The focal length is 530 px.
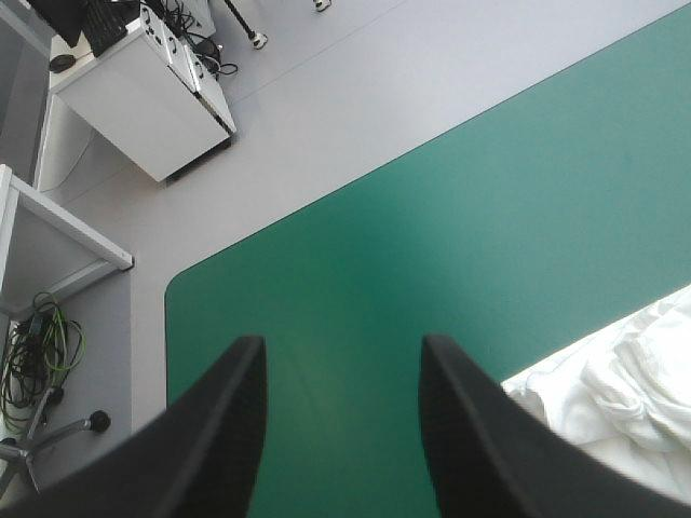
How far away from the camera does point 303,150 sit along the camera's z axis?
2.06m

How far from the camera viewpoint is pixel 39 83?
334.5 centimetres

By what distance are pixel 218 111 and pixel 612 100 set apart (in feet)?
6.01

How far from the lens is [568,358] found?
48.2 centimetres

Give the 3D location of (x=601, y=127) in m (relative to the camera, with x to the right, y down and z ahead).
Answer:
(0.294, -0.118, 0.608)

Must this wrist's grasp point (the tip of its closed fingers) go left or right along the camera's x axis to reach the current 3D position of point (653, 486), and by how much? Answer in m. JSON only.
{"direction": "right", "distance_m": 0.228}

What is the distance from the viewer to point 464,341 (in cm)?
53.9

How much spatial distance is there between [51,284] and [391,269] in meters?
1.96

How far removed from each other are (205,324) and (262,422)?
62.4 centimetres

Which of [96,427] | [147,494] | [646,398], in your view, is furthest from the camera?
[96,427]

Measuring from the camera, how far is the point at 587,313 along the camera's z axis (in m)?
0.50

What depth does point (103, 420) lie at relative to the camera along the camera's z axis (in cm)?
177.8

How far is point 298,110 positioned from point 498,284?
1.79 metres

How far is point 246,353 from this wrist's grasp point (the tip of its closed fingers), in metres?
0.03

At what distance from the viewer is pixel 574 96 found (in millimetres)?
649

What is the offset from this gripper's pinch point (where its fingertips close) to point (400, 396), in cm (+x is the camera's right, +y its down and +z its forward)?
(5.8, 13.3, 41.7)

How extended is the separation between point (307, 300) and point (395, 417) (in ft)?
0.62

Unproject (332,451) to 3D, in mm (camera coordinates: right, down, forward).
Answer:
(-9, 220, 537)

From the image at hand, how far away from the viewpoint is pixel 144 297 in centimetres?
200.6

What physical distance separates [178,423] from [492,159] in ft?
2.03

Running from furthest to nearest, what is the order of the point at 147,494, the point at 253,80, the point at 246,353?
the point at 253,80
the point at 246,353
the point at 147,494

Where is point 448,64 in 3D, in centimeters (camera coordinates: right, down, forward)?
(39.4, -61.8, 196.6)

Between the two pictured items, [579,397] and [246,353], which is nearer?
[246,353]

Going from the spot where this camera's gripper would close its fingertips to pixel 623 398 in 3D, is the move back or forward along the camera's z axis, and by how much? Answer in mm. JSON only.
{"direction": "forward", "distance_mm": 320}

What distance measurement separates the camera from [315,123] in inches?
83.66

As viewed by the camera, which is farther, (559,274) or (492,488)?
(559,274)

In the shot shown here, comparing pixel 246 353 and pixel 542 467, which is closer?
pixel 542 467
